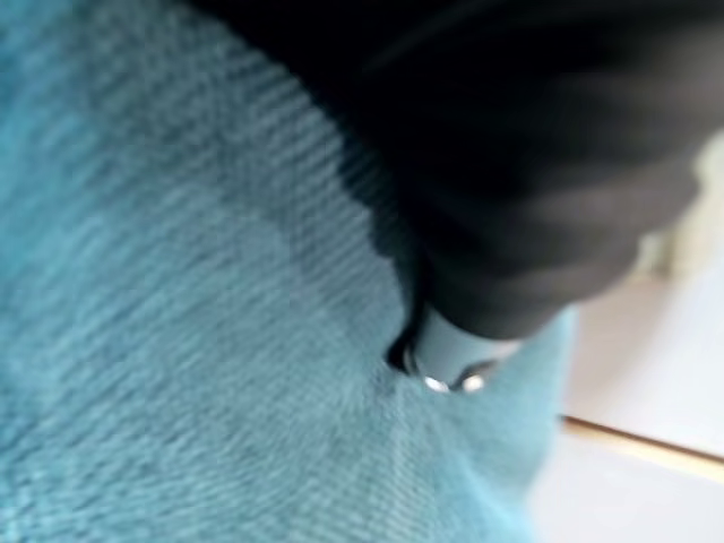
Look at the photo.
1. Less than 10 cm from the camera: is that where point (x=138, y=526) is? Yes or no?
Yes
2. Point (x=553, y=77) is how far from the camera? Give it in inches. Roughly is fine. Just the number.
2
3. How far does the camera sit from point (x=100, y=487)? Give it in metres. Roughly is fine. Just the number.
0.06
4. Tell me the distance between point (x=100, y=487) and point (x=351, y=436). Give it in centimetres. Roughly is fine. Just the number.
5
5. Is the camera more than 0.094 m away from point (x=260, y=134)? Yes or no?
No
